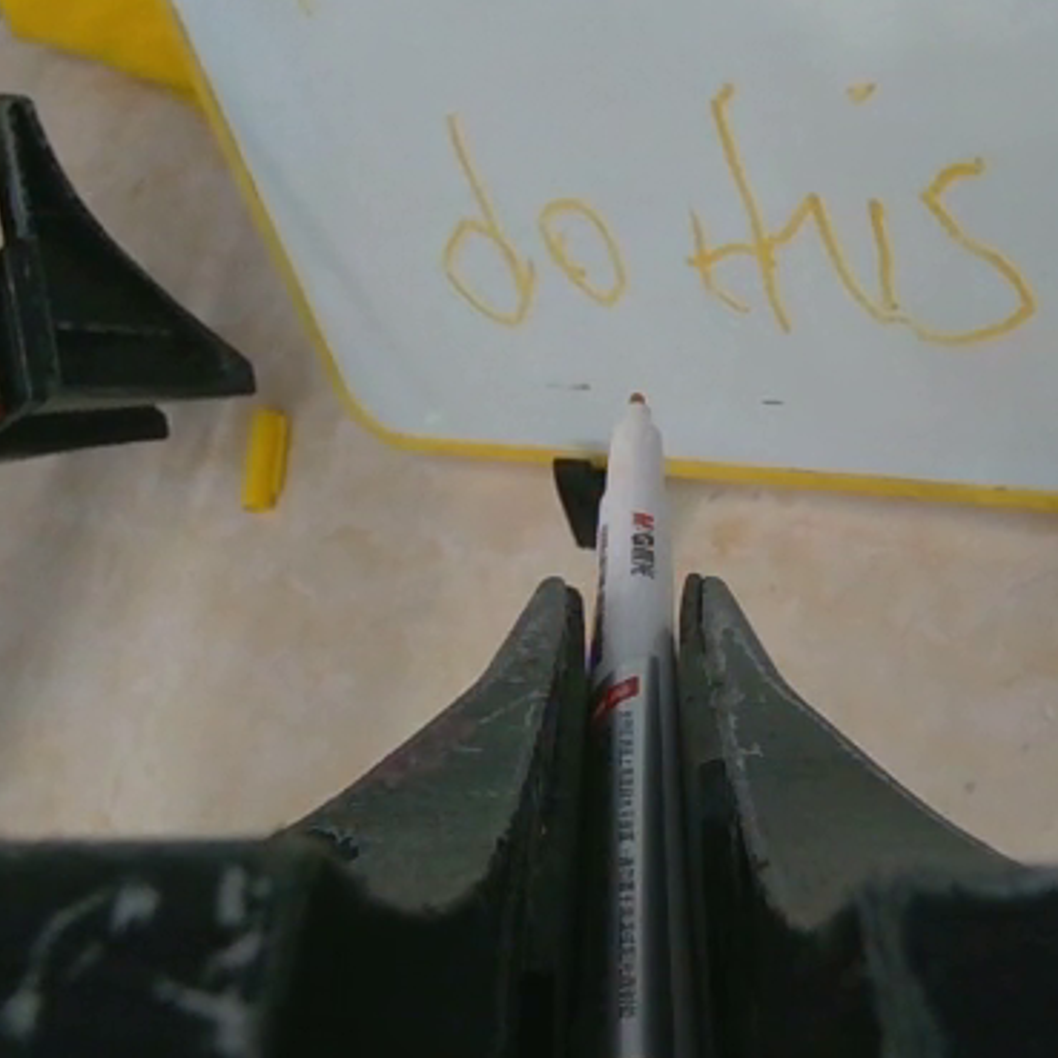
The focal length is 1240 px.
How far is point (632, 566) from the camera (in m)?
0.146
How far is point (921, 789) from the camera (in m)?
0.330
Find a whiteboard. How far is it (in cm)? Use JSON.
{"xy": [933, 98], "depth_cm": 26.6}
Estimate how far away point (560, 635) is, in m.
0.121
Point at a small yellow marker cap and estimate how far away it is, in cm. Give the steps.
Location: (268, 437)
Endpoints: (258, 512), (271, 410)
Span in pixels = √((271 - 258)² + (512 - 410)²) = 103 px
Actual span ≈ 4.0 cm
Depth = focal length × actual span / span in pixels = 1240 × 4.0 / 103 = 48.2 cm
